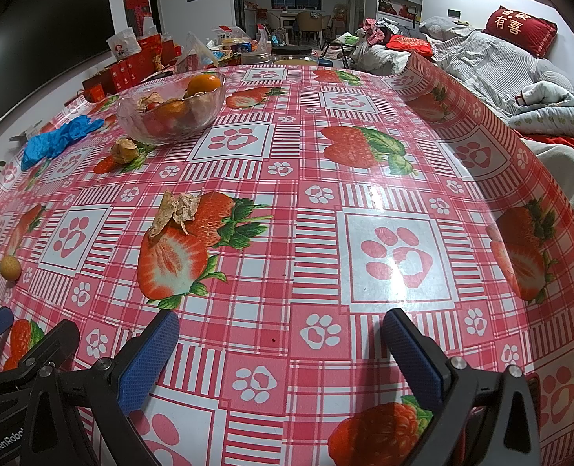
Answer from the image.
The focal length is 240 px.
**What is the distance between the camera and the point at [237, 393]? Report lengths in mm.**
approx. 90 mm

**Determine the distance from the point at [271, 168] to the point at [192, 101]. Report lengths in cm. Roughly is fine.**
approx. 11 cm

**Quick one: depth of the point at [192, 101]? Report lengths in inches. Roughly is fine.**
approx. 8 in

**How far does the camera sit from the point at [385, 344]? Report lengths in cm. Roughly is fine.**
approx. 10 cm

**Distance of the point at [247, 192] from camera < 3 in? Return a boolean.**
false

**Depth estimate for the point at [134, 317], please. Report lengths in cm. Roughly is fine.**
approx. 11 cm

